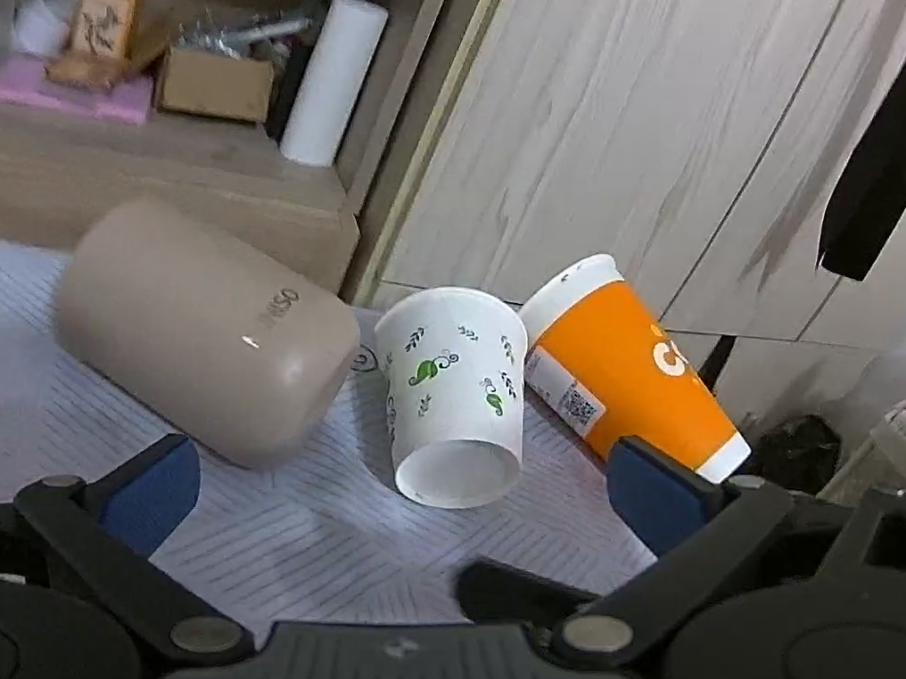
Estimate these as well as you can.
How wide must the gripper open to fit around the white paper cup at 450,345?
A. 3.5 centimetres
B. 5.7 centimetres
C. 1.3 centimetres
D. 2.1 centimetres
B
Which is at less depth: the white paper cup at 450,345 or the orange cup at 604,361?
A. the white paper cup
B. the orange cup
A
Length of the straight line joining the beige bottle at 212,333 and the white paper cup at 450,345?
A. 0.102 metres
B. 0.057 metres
A
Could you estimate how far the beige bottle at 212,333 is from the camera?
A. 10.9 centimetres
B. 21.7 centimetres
B
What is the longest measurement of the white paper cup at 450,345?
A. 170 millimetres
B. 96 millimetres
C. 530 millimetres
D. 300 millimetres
B
